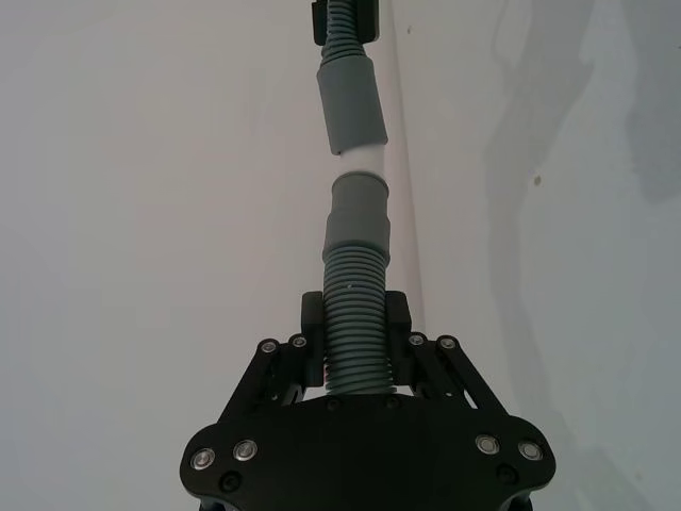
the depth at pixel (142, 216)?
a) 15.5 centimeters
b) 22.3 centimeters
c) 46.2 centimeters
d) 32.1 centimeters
c) 46.2 centimeters
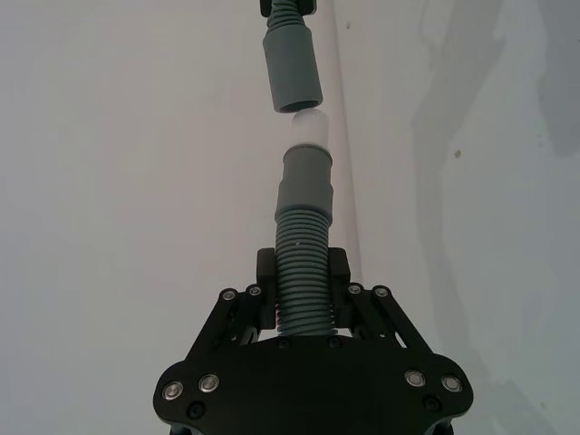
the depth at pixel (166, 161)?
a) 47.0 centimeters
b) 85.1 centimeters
a) 47.0 centimeters
